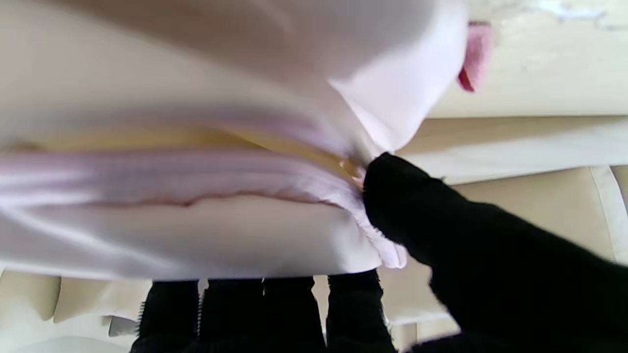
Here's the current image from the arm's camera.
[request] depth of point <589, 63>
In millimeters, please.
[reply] 172 mm
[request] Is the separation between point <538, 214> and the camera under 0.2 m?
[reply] No
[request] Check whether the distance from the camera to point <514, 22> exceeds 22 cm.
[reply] No
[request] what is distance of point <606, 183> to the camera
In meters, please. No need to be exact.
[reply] 0.42 m
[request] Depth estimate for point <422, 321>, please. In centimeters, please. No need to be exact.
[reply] 44 cm
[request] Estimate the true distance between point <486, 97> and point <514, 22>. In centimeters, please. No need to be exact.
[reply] 20 cm
